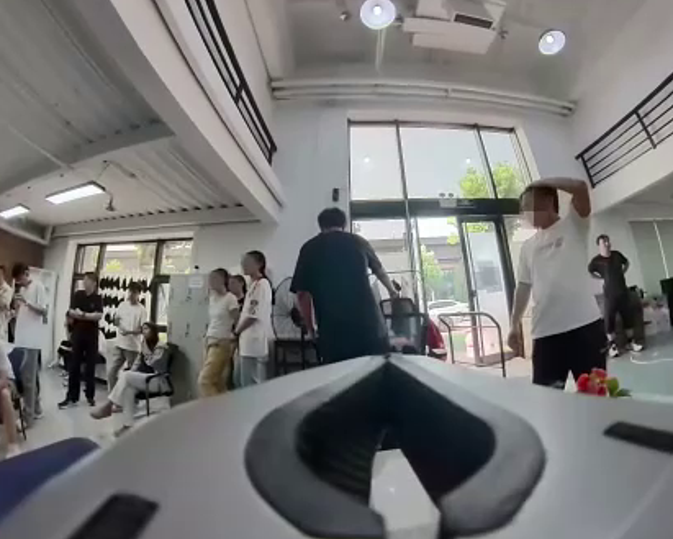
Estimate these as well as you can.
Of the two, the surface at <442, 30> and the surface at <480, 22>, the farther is the surface at <442, 30>.
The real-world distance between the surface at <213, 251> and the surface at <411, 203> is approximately 3.2 m.
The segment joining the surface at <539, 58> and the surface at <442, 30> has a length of 2.5 m.
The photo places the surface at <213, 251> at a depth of 3.6 m.
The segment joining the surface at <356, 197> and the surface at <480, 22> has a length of 3.2 m.
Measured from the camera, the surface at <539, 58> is 2.8 m away.
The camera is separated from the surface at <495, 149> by 3.9 m.
